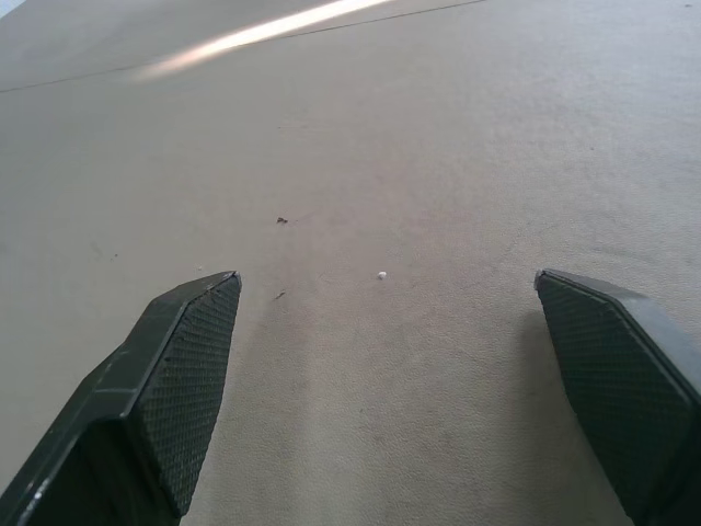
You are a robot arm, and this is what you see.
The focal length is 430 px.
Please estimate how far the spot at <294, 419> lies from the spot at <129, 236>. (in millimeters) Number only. 102
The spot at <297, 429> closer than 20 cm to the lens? yes
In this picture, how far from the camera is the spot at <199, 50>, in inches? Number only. 10.3
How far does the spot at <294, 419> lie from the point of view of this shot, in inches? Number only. 3.9
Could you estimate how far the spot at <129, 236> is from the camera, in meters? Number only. 0.160
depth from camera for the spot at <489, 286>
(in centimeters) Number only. 11.1
